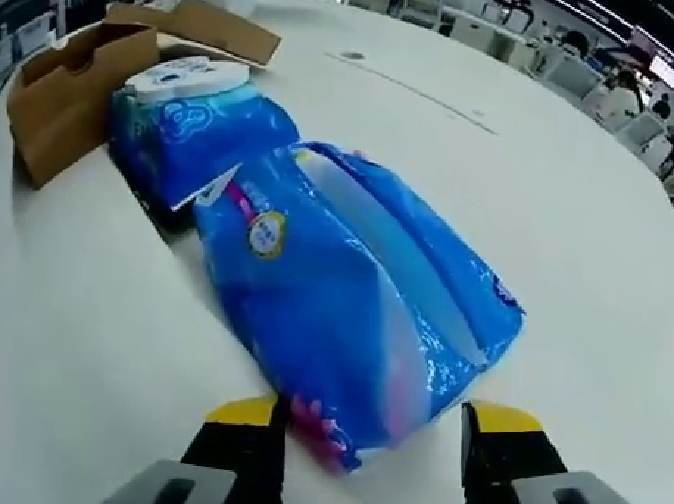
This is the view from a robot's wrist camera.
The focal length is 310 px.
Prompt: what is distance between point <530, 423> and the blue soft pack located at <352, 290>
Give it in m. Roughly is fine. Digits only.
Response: 0.07

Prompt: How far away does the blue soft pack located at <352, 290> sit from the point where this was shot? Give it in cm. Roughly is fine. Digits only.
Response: 10

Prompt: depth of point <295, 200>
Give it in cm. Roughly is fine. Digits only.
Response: 11

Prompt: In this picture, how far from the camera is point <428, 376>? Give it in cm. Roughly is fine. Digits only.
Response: 9

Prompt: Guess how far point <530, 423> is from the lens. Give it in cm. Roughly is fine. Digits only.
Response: 7

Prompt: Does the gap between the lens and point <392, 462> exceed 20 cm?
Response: no

